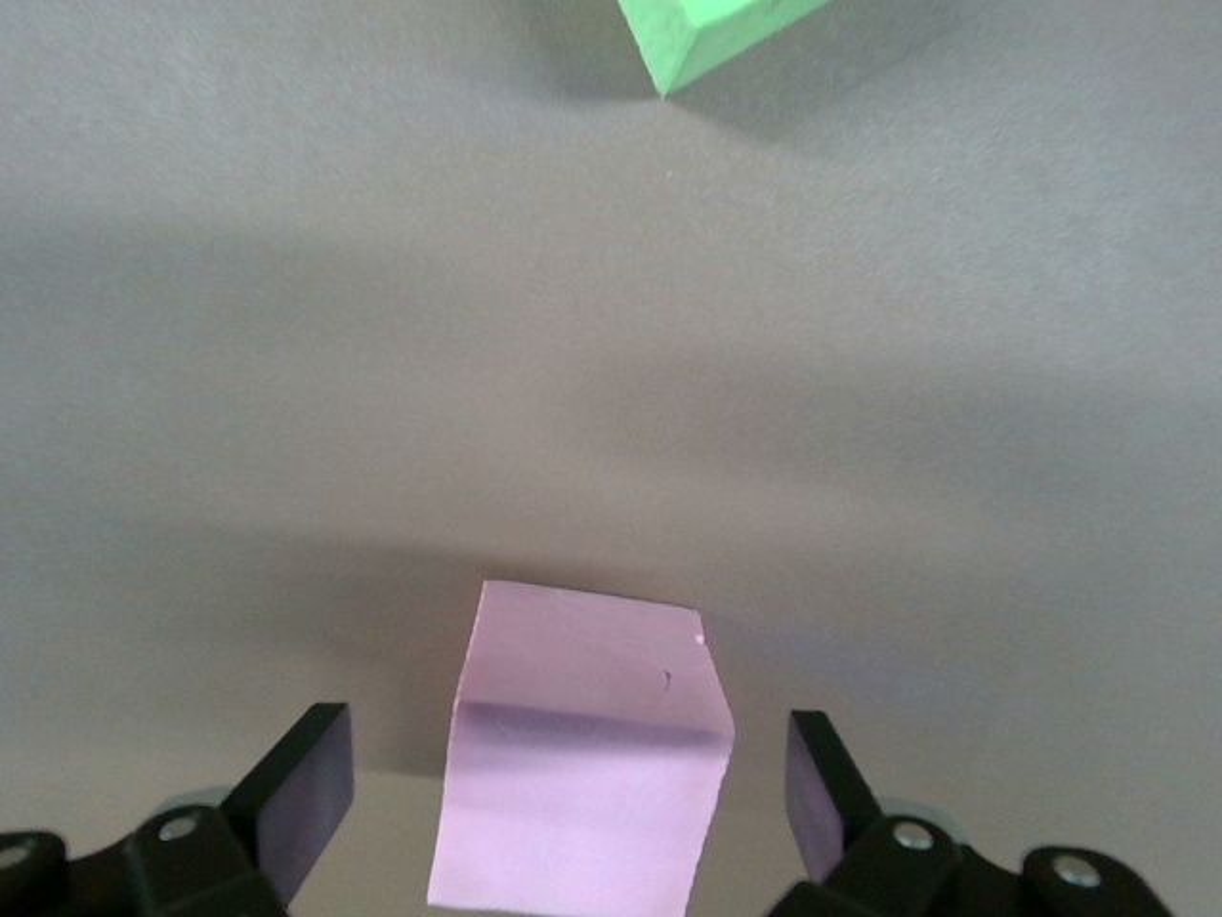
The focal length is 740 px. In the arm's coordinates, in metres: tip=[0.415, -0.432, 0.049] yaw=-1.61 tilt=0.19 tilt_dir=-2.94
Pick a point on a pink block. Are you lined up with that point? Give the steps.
Pink block: at (592, 730)
Spot straight below the gripper: (570, 746)
Offset right in the image: about 0.006 m
Offset up in the image: about 0.007 m
Image right, in the arm's axes = (cos(yaw), sin(yaw)) = (cos(-1.61), sin(-1.61)) = (-0.039, -0.999)
Image up, in the arm's axes = (-sin(yaw), cos(yaw)) = (0.999, -0.039)
Move = offset right * image right + offset up * image up = 0.006 * (-0.039, -0.999) + 0.007 * (0.999, -0.039) = (0.007, -0.006) m
New position = tip + move = (0.415, -0.432) + (0.007, -0.006) = (0.422, -0.438) m
Length of the move = sqrt(0.007^2 + (-0.006)^2) = 0.009 m
Lined up (within 0.02 m)? 0.009 < 0.02, so yes
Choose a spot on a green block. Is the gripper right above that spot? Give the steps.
Green block: at (684, 37)
Spot straight below the gripper: (570, 746)
Offset right in the image: about 0.026 m
Offset up in the image: about 0.143 m
Image right, in the arm's axes = (cos(yaw), sin(yaw)) = (cos(-1.61), sin(-1.61)) = (-0.039, -0.999)
Image up, in the arm's axes = (-sin(yaw), cos(yaw)) = (0.999, -0.039)
Move = offset right * image right + offset up * image up = 0.026 * (-0.039, -0.999) + 0.143 * (0.999, -0.039) = (0.142, -0.032) m
New position = tip + move = (0.415, -0.432) + (0.142, -0.032) = (0.557, -0.464) m
Length of the move = sqrt(0.142^2 + (-0.032)^2) = 0.146 m
Lined up (within 0.02 m)? 0.146 >= 0.02, so no
